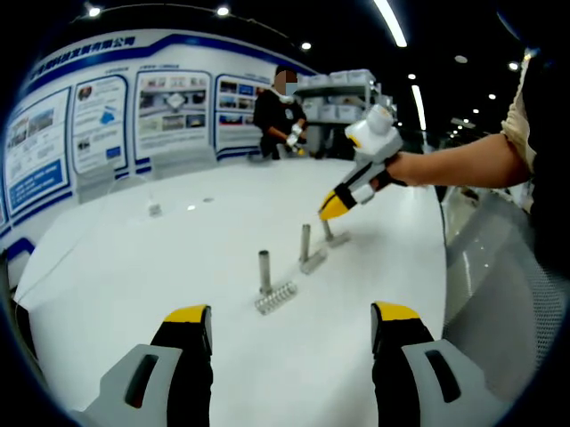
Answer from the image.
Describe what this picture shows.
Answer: A fisheye view of a white table with upright metal rods and small metal pieces on it, a hand holding a yellow-tipped gripper device over them, another person in the background, and poster-covered panels along the wall.
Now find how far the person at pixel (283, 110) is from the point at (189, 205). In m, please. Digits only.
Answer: 1.24
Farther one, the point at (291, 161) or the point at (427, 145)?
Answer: point at (427, 145)
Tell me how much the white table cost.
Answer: Can't tell from the photo.
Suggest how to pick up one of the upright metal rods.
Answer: Grip it gently around its upright shaft and lift straight up so that it doesn't tip or knock the pieces beside it.
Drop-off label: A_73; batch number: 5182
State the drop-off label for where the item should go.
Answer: The drop-off label is A_73.
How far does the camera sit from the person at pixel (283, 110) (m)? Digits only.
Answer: 1.37
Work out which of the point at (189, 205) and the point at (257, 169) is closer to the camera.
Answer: point at (189, 205)
